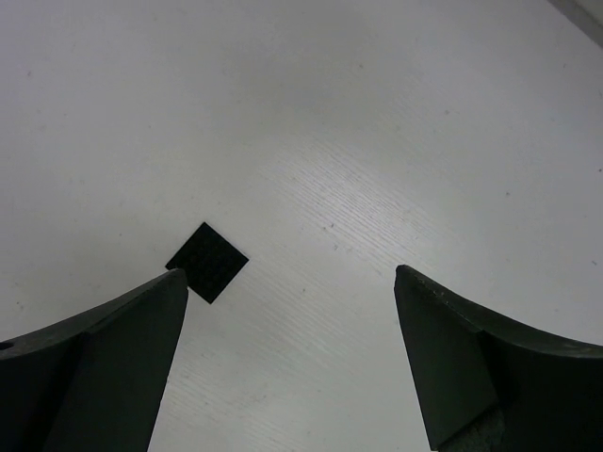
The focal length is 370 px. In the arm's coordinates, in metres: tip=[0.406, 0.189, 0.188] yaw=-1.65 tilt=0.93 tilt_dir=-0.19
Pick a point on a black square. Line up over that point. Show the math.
Black square: at (207, 263)
Where the gripper would land: (270, 262)
Gap right in the picture ~ -0.051 m
Gap up in the picture ~ 0.000 m
Picture right, in the arm's axes = (cos(yaw), sin(yaw)) = (cos(-1.65), sin(-1.65)) = (-0.079, -0.997)
Picture up, in the arm's axes = (-sin(yaw), cos(yaw)) = (0.997, -0.079)
Move = gap right * picture right + gap up * picture up = -0.051 * (-0.079, -0.997) + 0.000 * (0.997, -0.079) = (0.004, 0.051) m
Goal = tip + move = (0.406, 0.189) + (0.004, 0.051) = (0.410, 0.240) m
Distance to move = sqrt(0.004**2 + 0.051**2) = 0.051 m
Lined up before the move (within 0.02 m)? 0.051 >= 0.02, so no
